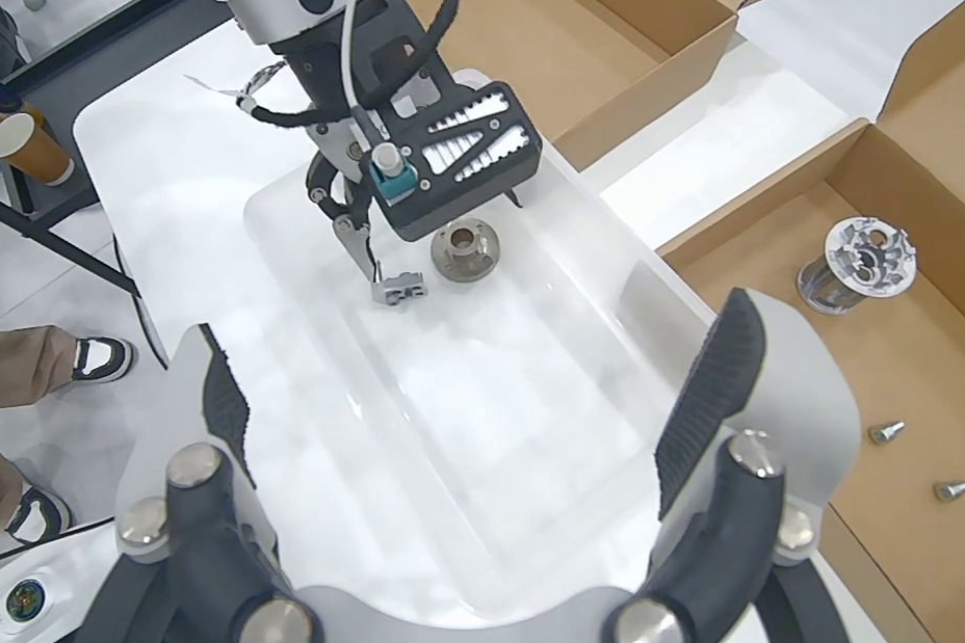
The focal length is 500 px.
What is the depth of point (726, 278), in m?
0.366
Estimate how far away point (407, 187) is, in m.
0.188
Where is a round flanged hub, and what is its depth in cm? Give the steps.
Pixel: (465, 249)
Edges: (432, 262), (498, 240)
Span in the image = √((498 - 432)² + (262 - 240)²) = 70 px
Physical span ≈ 5.5 cm
Depth = focal length × physical span / span in the image = 500 × 5.5 / 70 = 39.3 cm
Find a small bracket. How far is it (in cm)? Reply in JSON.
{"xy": [399, 288], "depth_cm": 37.9}
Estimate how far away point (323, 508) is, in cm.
33.9
